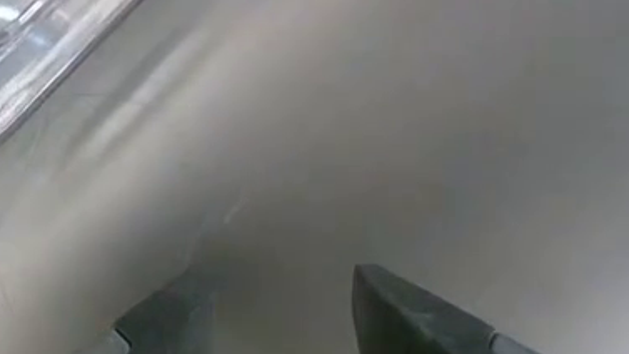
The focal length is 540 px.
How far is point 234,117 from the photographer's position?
0.20 meters

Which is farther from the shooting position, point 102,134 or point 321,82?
point 321,82

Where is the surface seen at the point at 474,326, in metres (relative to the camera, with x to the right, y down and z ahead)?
(0.022, 0.021, 0.081)

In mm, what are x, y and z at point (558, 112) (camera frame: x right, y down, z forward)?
(100, -27, 244)

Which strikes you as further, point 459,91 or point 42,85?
point 459,91

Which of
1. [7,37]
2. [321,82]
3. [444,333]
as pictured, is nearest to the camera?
[444,333]

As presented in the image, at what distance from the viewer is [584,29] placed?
251 millimetres

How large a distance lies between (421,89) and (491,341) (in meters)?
0.16

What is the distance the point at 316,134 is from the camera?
0.697ft

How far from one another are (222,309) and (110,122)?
0.264ft

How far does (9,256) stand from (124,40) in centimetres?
8.9

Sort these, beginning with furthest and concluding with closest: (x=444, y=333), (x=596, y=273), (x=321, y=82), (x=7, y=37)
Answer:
1. (x=596, y=273)
2. (x=321, y=82)
3. (x=7, y=37)
4. (x=444, y=333)

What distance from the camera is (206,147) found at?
0.655 feet

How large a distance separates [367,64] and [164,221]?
3.97 inches

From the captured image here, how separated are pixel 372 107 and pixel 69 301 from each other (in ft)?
0.45

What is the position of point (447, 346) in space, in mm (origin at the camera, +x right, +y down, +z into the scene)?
(17, 22, 73)

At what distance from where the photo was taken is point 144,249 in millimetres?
190

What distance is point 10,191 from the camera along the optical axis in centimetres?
17.8

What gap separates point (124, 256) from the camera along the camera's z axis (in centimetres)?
18.8

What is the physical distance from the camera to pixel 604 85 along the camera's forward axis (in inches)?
9.89

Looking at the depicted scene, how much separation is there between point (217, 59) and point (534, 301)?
0.529 feet

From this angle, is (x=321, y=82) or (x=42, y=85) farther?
(x=321, y=82)

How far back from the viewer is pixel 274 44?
8.28 inches
